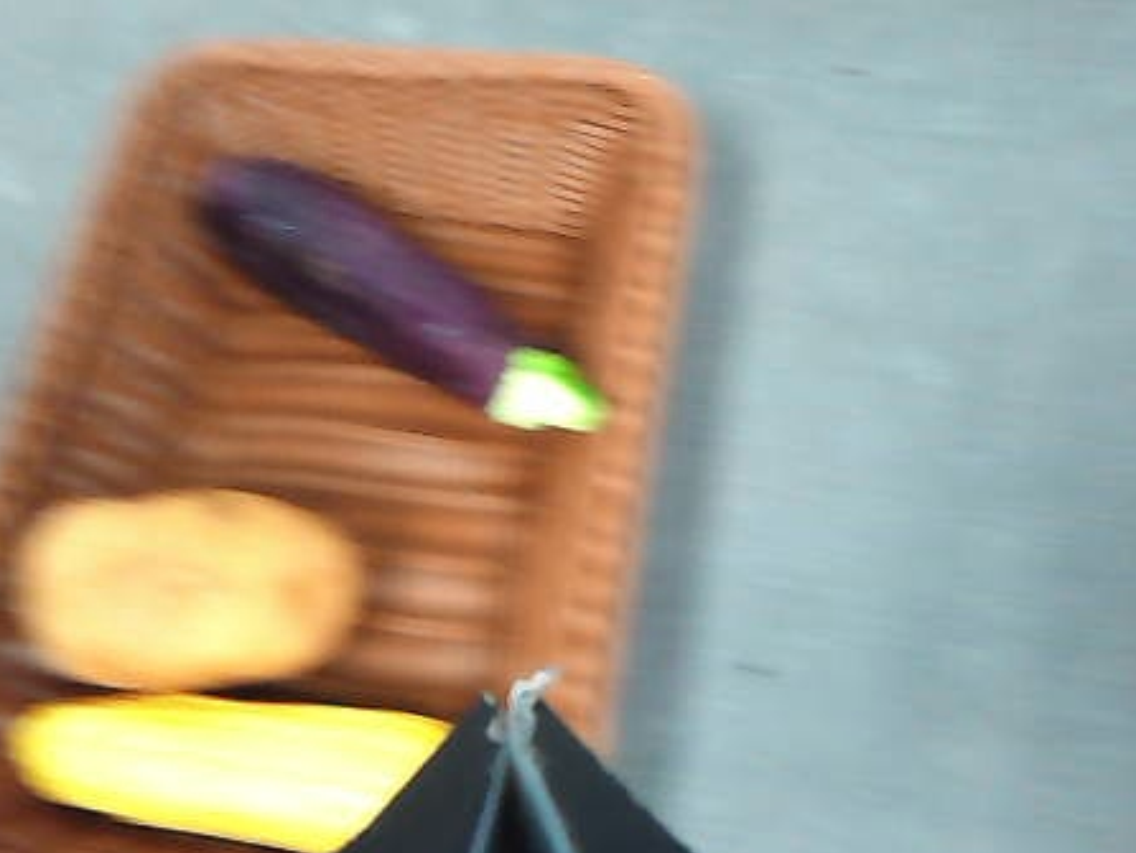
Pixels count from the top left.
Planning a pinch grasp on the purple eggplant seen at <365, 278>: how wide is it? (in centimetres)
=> Around 3.9 cm.
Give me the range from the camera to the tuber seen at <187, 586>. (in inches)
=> Around 12.4 in.
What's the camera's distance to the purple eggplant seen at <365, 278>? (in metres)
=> Around 0.371 m.
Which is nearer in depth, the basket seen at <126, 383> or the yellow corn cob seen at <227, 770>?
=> The yellow corn cob.
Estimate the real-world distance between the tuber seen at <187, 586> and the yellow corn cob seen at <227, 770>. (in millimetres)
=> Around 51 mm.
